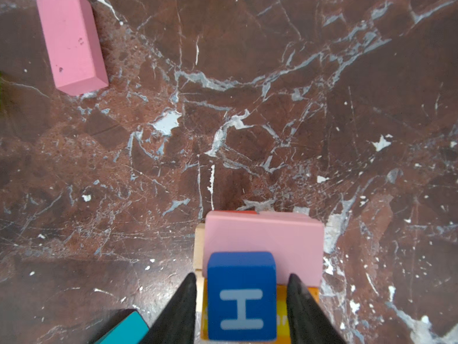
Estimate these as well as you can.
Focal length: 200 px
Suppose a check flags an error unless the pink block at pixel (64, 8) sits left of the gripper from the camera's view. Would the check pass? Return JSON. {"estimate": "yes"}
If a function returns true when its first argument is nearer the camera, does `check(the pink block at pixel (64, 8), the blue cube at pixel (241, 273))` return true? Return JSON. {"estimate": "no"}
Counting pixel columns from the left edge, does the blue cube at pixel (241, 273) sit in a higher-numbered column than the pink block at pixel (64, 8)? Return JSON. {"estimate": "yes"}
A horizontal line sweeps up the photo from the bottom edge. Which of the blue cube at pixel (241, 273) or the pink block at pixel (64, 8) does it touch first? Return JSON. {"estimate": "the blue cube"}
